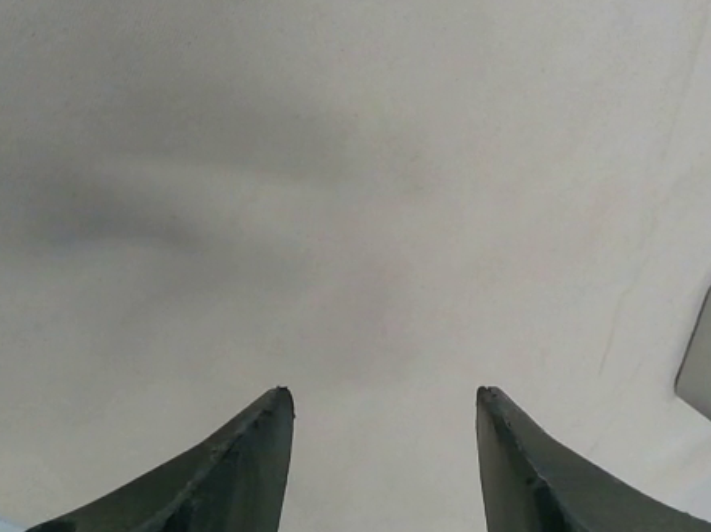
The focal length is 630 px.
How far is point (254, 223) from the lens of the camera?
0.191 meters

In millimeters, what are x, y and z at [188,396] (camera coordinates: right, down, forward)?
(-55, 43, 212)

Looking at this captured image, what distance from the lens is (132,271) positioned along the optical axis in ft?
0.602

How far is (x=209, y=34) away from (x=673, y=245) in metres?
0.226

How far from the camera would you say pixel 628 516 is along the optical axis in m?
0.071

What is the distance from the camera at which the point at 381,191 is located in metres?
0.204

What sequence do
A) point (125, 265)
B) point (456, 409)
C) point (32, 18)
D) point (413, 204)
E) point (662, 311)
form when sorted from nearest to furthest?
point (32, 18) → point (125, 265) → point (413, 204) → point (456, 409) → point (662, 311)

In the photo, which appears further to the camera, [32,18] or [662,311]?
[662,311]

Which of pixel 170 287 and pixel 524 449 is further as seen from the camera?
pixel 170 287

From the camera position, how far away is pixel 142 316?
19.1 centimetres

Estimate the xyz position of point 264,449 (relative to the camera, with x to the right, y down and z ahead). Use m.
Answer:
(-0.017, 0.034, 0.116)

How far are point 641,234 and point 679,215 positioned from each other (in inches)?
0.91

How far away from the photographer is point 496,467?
0.360 feet

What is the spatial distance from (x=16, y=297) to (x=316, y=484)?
0.139 m

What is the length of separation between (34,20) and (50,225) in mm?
50

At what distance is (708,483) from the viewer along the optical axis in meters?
0.443

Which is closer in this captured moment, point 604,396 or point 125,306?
point 125,306

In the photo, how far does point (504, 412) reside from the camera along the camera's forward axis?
120 millimetres

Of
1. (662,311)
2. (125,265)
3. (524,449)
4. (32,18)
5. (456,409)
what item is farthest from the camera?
(662,311)

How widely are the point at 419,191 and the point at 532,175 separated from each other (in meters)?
0.047

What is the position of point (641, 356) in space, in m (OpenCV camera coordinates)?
(0.151, 0.048, 0.316)

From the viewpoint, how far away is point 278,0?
16.4 cm

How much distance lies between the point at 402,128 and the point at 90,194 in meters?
0.090
